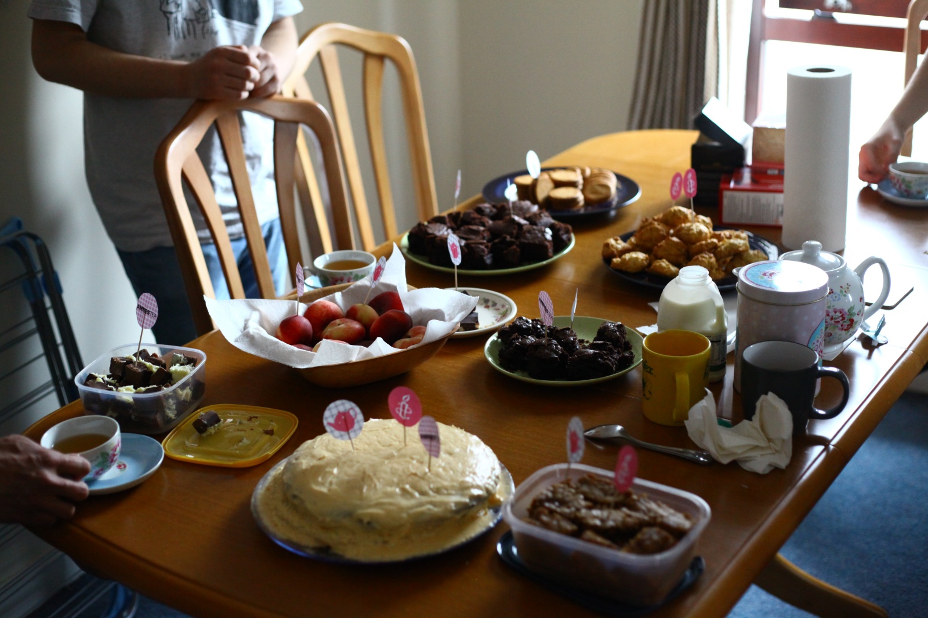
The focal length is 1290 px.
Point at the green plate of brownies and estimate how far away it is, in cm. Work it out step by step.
Location: (582, 332)
Edges: (487, 358), (643, 341)
Apparent size = √((643 − 487)² + (358 − 341)²) = 157 px
Real size ≈ 19.4 cm
Distance = focal length × real size / apparent size = 1290 × 19.4 / 157 = 159.4 cm
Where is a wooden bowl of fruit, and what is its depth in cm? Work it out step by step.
Location: (368, 364)
Edges: (297, 369), (436, 352)
Apparent size = √((436 − 297)² + (369 − 352)²) = 140 px
Real size ≈ 16.3 cm
Distance = focal length × real size / apparent size = 1290 × 16.3 / 140 = 150.2 cm
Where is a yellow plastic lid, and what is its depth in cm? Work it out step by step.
Location: (232, 436)
Edges: (163, 446), (298, 423)
Apparent size = √((298 − 163)² + (446 − 423)²) = 137 px
Real size ≈ 15.2 cm
Distance = focal length × real size / apparent size = 1290 × 15.2 / 137 = 143.1 cm
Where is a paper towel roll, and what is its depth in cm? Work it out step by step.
Location: (816, 156)
Edges: (814, 239), (819, 65)
Apparent size = √((819 − 814)² + (239 − 65)²) = 174 px
Real size ≈ 24.4 cm
Distance = focal length × real size / apparent size = 1290 × 24.4 / 174 = 180.9 cm
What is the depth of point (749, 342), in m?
1.45
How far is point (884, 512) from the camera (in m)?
2.37
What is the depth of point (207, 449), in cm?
141.5
